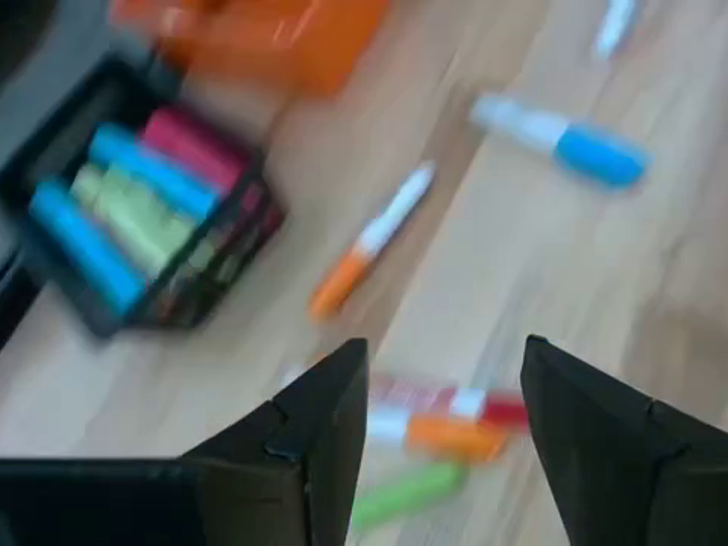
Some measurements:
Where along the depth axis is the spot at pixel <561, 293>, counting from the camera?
Approx. 198 millimetres
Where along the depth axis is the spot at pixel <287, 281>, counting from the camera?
Approx. 253 millimetres
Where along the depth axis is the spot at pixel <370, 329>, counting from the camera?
Approx. 225 millimetres
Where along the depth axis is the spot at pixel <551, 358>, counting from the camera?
Approx. 90 millimetres
